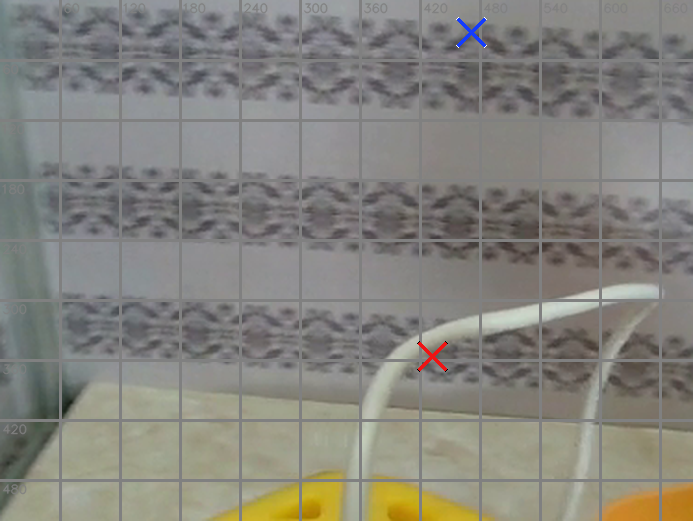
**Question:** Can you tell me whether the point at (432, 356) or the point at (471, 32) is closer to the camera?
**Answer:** the point at (471, 32)

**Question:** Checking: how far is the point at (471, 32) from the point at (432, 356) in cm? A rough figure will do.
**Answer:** about 30 centimetres

